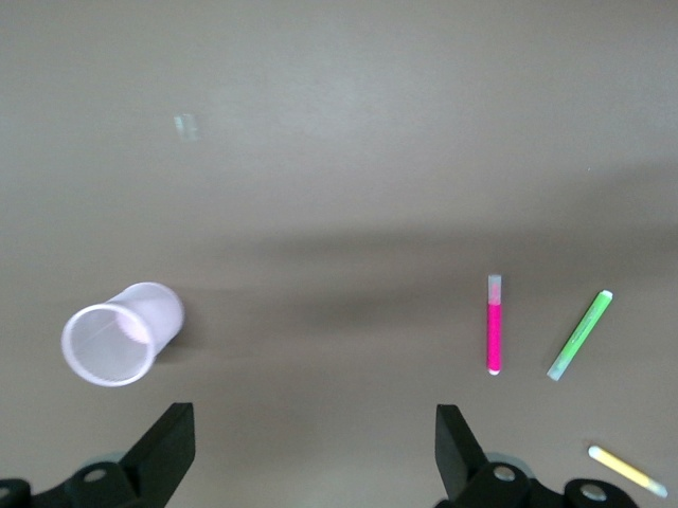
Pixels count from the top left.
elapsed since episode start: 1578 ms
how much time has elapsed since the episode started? 1578 ms
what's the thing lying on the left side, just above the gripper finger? a white cup on its side
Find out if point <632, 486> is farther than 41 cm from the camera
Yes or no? Yes.
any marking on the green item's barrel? Yes, there's faint pale printing along its side.
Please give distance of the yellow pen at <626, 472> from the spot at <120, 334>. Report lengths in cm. 69.9
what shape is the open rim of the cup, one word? Round
